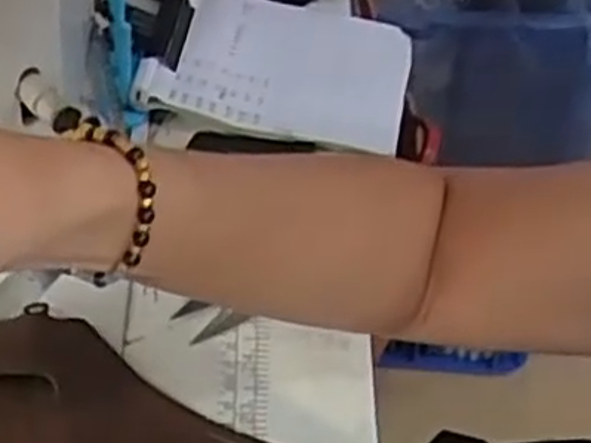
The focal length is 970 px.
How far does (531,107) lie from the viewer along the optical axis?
0.845 m

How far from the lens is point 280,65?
543mm

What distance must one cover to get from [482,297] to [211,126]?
195 millimetres

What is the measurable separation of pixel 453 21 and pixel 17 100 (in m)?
0.477

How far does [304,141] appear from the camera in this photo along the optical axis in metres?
0.517

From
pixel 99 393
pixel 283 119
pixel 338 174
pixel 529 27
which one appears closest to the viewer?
pixel 338 174

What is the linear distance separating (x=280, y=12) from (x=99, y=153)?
0.307 meters

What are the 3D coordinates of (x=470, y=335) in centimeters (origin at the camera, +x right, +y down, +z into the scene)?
(7.1, 4.6, 40.7)

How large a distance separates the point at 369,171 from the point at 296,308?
60mm

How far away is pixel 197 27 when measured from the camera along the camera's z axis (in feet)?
1.782

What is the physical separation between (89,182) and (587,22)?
0.626 metres

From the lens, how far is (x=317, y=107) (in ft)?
1.732

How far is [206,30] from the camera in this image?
0.544m

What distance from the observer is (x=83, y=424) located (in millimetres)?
396

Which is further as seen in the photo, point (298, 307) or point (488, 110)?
point (488, 110)

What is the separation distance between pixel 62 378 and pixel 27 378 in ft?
0.049

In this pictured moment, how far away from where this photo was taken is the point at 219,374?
1.447 feet

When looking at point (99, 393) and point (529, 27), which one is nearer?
point (99, 393)

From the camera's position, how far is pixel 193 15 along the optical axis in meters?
0.548

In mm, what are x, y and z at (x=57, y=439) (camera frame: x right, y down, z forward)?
(-96, 87, 387)

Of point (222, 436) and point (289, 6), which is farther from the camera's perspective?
point (289, 6)

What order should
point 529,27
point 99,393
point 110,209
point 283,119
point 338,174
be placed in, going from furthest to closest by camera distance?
point 529,27, point 283,119, point 99,393, point 338,174, point 110,209

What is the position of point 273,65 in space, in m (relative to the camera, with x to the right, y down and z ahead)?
(-0.012, -0.087, 0.541)
